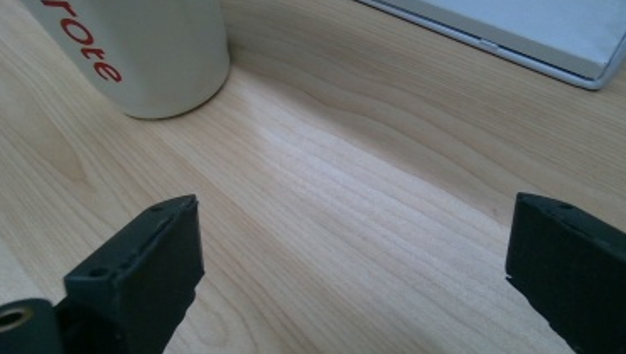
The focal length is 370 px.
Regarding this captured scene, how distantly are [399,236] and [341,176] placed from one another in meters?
0.037

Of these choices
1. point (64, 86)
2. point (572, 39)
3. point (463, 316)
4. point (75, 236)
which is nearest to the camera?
point (463, 316)

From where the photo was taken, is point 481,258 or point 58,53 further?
point 58,53

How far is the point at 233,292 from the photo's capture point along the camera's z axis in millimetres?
136

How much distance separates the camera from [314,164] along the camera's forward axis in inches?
6.53

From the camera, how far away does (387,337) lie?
0.124 metres

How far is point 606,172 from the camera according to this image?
15.3 cm

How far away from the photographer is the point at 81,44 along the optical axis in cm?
14.9

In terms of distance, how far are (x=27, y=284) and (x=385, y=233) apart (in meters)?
0.141

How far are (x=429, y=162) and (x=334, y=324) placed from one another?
3.19 inches

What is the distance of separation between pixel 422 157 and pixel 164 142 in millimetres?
122

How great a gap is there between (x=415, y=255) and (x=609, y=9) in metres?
0.174

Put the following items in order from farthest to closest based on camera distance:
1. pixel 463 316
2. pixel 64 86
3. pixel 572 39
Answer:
pixel 64 86, pixel 572 39, pixel 463 316

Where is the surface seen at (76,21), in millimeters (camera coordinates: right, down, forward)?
(-88, -59, 140)

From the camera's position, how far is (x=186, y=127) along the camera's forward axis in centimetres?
18.3

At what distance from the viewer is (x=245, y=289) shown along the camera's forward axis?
0.448 feet

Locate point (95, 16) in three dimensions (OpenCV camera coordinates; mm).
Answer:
(-81, -60, 138)

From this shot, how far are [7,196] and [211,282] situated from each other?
4.28 inches

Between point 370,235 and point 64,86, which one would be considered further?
point 64,86

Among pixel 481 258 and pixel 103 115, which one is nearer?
pixel 481 258

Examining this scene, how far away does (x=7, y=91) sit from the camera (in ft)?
0.683

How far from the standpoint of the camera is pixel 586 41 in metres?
0.178

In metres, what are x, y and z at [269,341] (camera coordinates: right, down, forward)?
(-0.015, 0.057, 0.126)
